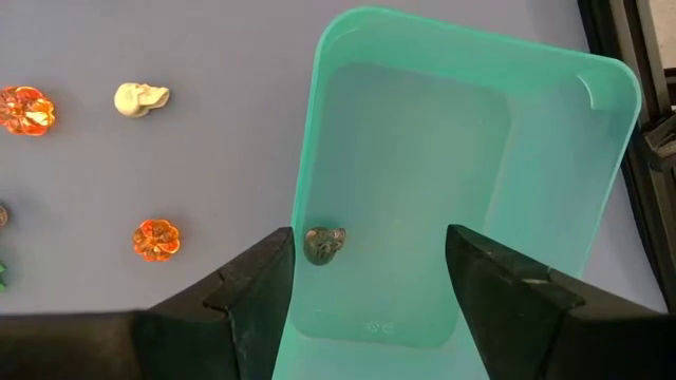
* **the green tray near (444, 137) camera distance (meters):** 0.20
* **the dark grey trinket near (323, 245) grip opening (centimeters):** 2
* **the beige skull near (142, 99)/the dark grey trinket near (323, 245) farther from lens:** dark grey trinket
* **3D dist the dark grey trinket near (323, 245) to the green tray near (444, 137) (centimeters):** 9
